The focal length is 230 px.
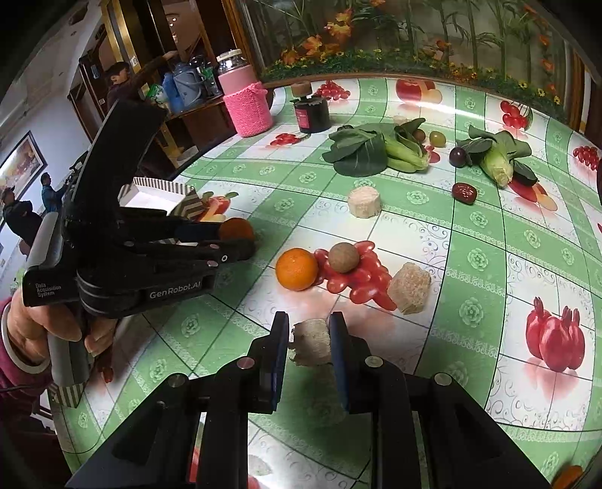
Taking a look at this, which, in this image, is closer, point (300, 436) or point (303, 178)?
point (300, 436)

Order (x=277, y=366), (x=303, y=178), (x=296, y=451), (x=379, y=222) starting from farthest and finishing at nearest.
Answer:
(x=303, y=178) > (x=379, y=222) > (x=296, y=451) > (x=277, y=366)

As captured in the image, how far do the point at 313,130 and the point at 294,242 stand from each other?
0.249 meters

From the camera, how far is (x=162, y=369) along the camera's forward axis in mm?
147

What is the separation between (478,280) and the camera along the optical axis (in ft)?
0.464

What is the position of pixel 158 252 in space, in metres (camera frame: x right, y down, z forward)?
(-0.088, -0.004, 0.117)

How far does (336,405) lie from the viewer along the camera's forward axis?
0.384ft

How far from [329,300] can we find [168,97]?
1884 mm

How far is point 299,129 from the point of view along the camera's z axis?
0.366 metres

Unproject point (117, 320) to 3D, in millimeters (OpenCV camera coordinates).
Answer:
(-209, 68, 185)

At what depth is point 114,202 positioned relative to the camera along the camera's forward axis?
76 millimetres

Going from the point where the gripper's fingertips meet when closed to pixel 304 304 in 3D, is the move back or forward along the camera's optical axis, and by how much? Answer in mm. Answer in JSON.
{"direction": "forward", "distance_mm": 34}

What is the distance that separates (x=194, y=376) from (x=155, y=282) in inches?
3.55

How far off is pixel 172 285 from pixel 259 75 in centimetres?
146.5

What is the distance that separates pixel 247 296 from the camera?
177 mm

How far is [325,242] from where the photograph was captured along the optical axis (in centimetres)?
19.5

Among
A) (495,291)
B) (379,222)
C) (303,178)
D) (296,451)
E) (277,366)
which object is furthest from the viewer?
(303,178)

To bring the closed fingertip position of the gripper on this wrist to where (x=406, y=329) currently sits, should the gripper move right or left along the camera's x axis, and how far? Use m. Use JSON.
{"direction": "right", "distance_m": 0.064}

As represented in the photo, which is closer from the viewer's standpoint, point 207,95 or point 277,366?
point 277,366

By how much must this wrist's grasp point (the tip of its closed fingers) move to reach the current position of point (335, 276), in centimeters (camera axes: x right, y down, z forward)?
(2.0, -2.4, 4.3)

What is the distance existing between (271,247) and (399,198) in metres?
0.133

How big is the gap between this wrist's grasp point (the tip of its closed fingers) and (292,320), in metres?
0.032

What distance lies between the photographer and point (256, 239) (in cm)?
21.5

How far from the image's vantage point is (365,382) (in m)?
0.072

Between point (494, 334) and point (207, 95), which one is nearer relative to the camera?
point (494, 334)

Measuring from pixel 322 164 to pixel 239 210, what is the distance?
4.64 inches

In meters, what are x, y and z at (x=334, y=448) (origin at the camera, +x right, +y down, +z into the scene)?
(0.016, 0.109, 0.100)
